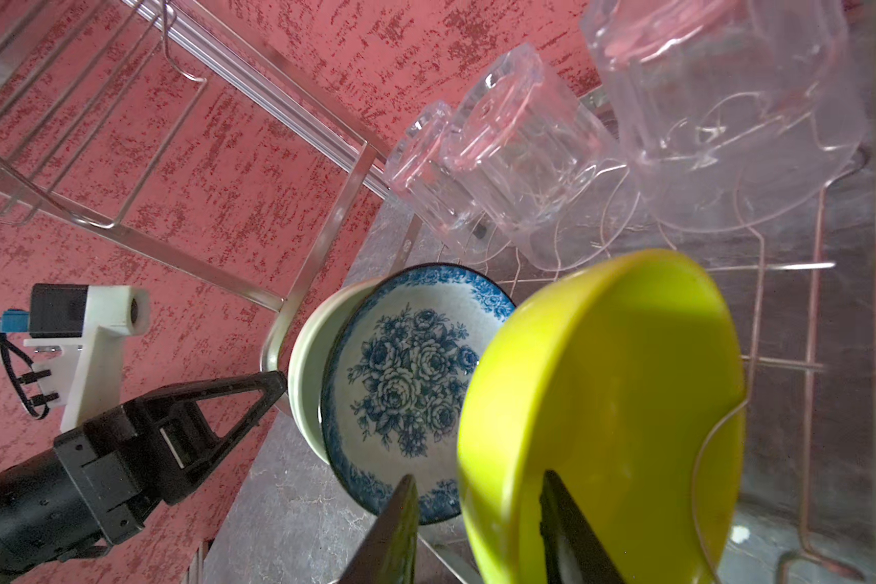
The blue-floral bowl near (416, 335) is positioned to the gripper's left.
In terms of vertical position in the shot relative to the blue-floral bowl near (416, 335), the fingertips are further down.
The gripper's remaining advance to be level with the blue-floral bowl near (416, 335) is 9.7 centimeters.
